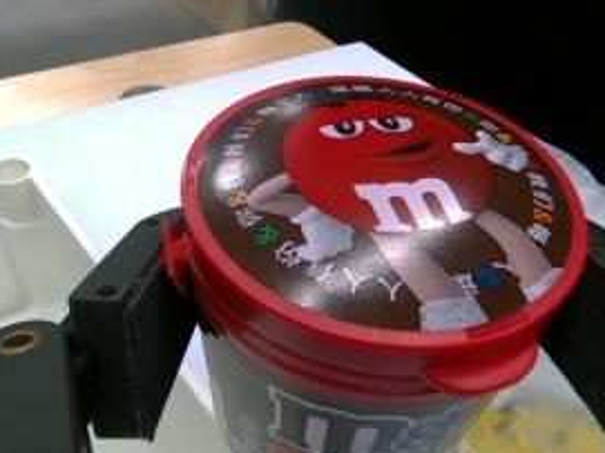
gripper aperture needed for the red lid at pixel x=387, y=222? Use a full sentence.
Side to side, the width of the red lid at pixel x=387, y=222 is about 6.2 cm.
the depth at the red lid at pixel x=387, y=222? Use a full sentence.
The red lid at pixel x=387, y=222 appears at a camera distance of 7.5 cm.
